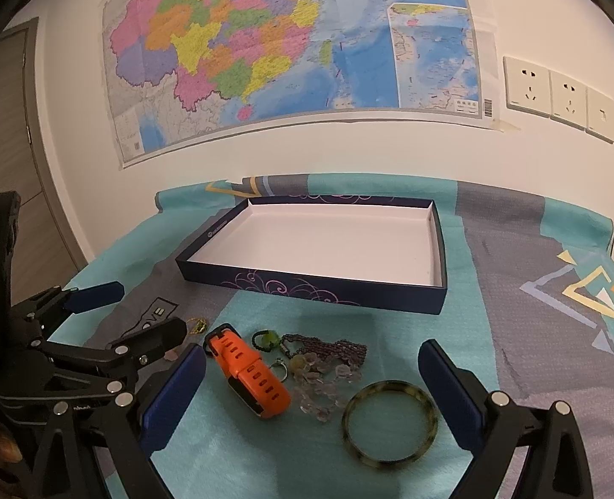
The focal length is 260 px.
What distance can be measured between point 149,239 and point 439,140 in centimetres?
54.8

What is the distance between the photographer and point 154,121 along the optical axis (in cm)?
51.1

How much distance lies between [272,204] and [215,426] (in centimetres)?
34.1

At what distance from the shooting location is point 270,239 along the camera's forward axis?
36.0 cm

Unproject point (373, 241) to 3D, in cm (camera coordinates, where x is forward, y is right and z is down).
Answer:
(32.0, 8.4, -1.1)

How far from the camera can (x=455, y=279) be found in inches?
9.56

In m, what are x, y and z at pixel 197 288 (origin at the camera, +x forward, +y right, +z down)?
(0.296, -0.134, 0.046)

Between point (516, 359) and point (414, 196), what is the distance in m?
0.299

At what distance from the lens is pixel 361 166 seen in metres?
0.421

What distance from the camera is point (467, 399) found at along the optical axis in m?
0.060

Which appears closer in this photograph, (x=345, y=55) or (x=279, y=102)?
(x=345, y=55)

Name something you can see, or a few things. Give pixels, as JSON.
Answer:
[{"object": "bangle", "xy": [390, 421]}]

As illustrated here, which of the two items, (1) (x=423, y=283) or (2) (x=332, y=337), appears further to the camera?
(1) (x=423, y=283)

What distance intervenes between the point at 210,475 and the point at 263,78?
0.531 metres

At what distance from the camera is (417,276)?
255 mm

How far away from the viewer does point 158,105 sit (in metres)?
0.480

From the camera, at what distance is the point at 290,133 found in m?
0.435

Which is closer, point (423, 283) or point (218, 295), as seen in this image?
point (423, 283)
